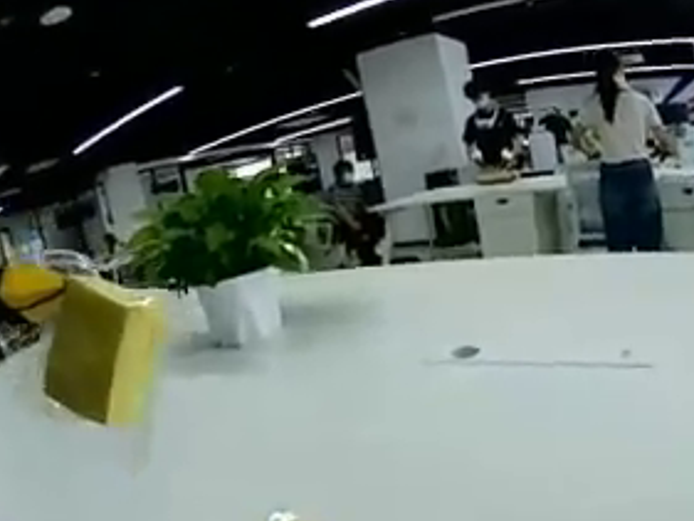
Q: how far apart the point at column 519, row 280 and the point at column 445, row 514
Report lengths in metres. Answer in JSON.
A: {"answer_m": 0.80}
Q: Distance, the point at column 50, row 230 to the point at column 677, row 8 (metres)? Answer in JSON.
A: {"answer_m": 7.48}
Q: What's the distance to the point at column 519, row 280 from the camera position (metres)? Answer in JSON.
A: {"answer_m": 1.08}
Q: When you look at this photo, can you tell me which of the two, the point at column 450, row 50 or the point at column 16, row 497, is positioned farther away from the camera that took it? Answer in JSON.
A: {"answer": "point at column 450, row 50"}
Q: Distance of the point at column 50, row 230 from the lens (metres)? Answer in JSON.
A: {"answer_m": 5.49}
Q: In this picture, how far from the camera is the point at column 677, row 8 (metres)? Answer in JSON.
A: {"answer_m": 4.41}
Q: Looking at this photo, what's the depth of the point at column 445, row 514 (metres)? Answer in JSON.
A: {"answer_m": 0.36}
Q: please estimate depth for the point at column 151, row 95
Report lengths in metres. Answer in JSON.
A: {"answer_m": 5.02}
